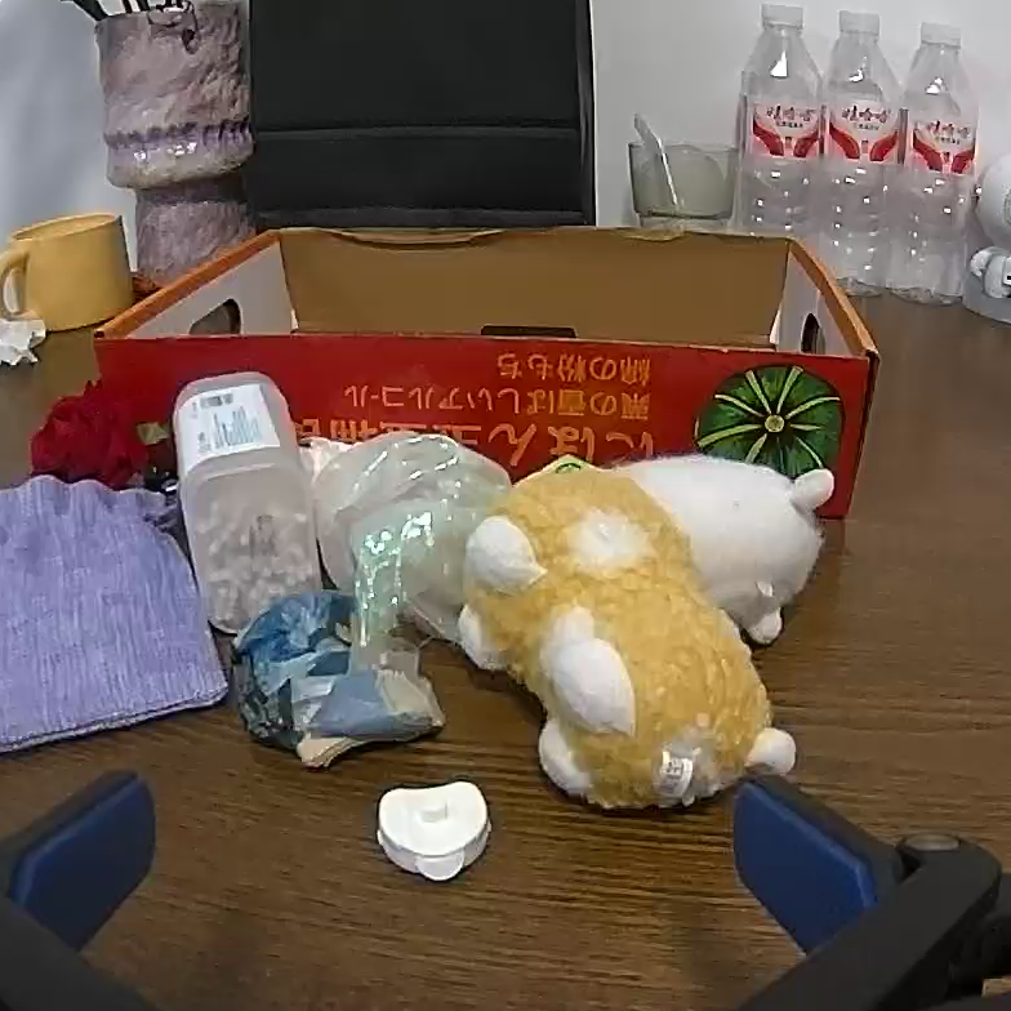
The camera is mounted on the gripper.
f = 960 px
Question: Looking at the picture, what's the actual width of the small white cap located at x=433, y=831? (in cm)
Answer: 2.8 cm

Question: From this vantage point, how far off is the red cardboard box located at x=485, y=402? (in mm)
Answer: 377 mm

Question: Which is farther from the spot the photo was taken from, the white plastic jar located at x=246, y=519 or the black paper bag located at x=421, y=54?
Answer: the black paper bag

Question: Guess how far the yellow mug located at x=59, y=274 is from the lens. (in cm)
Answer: 66.6 cm

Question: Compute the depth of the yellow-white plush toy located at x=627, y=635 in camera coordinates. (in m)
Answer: 0.225 m

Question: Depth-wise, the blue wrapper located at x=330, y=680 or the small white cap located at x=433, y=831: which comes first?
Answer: the small white cap

